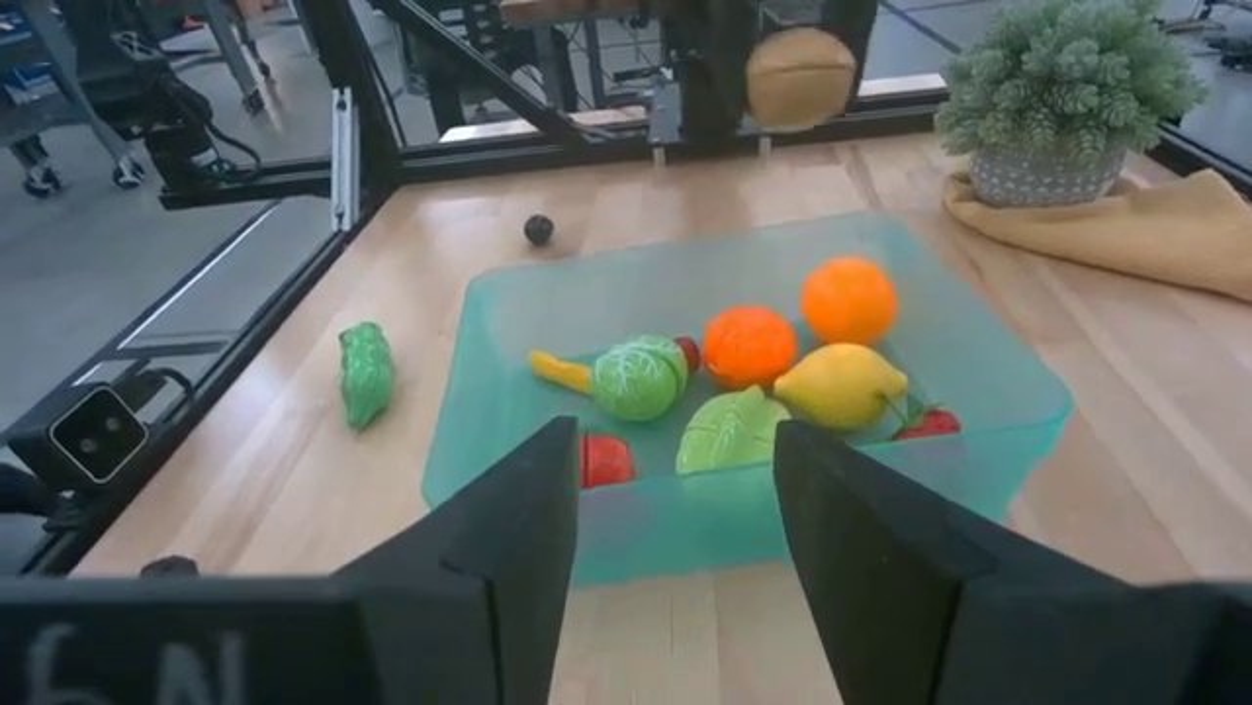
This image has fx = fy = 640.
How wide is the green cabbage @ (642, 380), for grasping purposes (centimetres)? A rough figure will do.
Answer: Something like 5 centimetres.
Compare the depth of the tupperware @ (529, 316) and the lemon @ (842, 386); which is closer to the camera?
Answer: That would be the lemon.
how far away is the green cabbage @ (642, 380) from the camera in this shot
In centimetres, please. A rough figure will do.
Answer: The camera is 33 centimetres from the green cabbage @ (642, 380).
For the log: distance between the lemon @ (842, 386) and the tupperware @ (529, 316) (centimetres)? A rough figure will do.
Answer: roughly 19 centimetres
